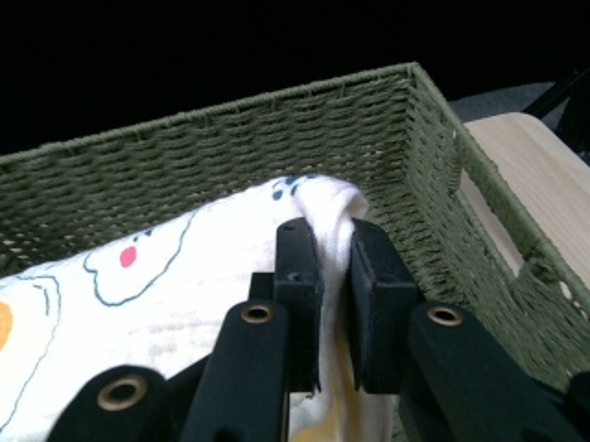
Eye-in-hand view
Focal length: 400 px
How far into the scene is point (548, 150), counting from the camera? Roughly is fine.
Close to 16 inches.
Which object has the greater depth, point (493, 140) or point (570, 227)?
I think point (493, 140).
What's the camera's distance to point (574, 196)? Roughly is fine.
Looks like 14 inches.
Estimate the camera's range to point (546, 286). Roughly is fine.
The depth is 8 inches.
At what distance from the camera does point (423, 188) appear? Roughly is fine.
It's about 13 inches away.
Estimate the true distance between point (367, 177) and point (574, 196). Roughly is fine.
I get 7 inches.
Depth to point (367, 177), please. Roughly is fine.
Its depth is about 15 inches.
